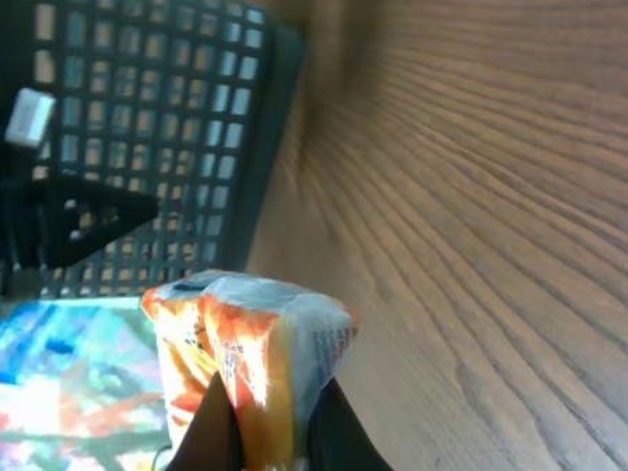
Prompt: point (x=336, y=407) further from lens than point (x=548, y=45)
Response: No.

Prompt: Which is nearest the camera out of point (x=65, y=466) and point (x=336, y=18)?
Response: Point (x=336, y=18).

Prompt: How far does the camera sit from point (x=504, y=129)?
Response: Approximately 8.1 inches.

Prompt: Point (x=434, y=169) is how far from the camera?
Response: Approximately 9.7 inches.

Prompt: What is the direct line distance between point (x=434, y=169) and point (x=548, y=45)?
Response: Approximately 3.0 inches.

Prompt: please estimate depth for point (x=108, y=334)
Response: Approximately 40.0 inches.

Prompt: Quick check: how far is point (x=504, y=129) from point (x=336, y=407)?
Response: Approximately 6.7 inches.

